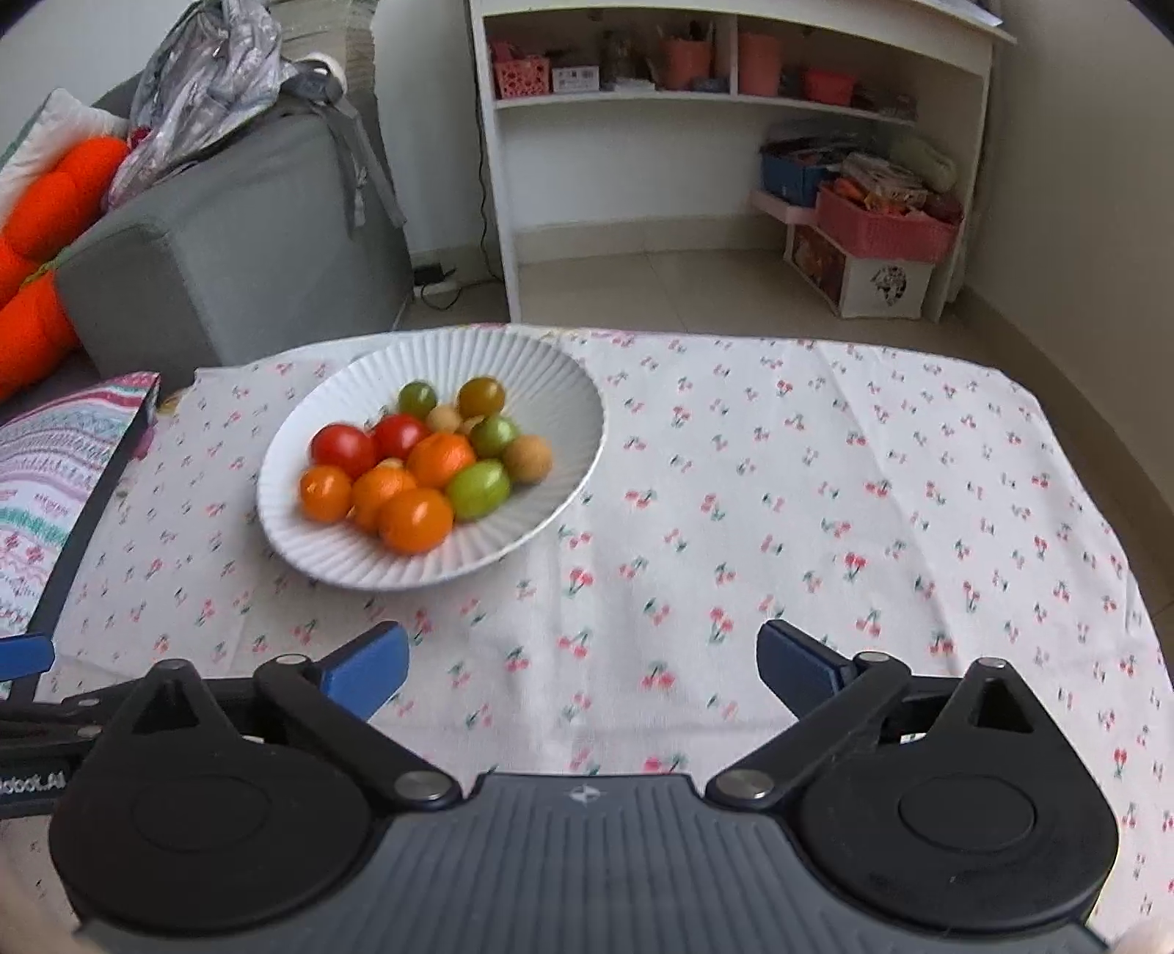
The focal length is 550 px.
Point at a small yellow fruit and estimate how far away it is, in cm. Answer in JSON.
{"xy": [527, 459], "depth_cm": 28.3}
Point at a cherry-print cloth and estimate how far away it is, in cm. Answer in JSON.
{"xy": [882, 498], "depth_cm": 30.6}
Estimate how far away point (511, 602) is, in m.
0.276
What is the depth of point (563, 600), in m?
0.279
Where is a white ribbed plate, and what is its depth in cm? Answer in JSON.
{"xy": [552, 398], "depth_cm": 33.6}
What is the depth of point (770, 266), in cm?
124.5
